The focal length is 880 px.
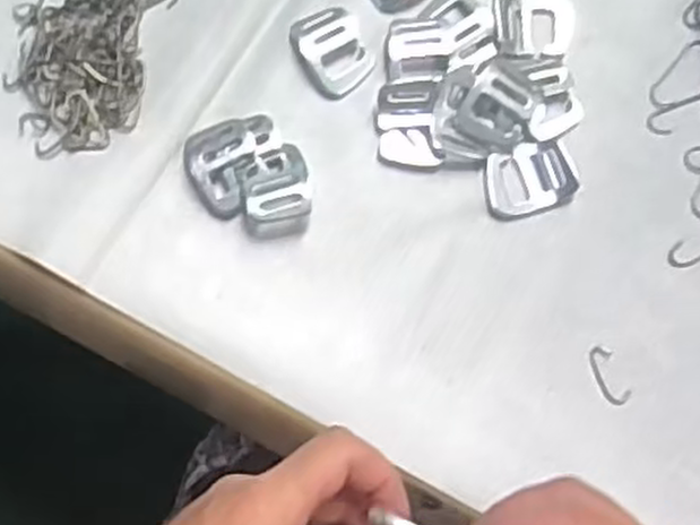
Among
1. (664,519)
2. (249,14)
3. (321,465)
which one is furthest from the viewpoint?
(249,14)

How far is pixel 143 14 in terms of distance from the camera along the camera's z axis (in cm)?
45.7

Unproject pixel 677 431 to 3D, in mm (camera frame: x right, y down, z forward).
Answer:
(155, 80, 425)

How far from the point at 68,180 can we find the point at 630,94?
292 mm

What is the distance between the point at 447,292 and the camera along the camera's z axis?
17.03 inches

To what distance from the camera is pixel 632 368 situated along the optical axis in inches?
16.91

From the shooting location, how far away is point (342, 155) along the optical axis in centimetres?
44.8

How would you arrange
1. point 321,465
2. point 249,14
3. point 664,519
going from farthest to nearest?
point 249,14, point 664,519, point 321,465

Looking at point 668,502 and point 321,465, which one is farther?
point 668,502

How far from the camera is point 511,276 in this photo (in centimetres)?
43.7

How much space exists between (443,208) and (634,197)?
96mm

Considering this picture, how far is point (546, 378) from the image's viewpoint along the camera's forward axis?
42.3cm

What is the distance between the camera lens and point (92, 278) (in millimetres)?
415

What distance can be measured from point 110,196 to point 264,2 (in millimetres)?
131

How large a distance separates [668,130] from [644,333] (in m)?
0.110

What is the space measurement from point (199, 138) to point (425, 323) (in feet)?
0.473

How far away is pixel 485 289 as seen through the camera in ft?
1.424

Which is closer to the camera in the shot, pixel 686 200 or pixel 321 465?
pixel 321 465

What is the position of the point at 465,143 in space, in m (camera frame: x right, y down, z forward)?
(0.058, -0.060, 0.449)

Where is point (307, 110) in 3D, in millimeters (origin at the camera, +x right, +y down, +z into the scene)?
(-23, -78, 451)

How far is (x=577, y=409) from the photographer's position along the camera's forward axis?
0.420m

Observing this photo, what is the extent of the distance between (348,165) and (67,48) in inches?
6.17

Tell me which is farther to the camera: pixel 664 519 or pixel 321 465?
pixel 664 519
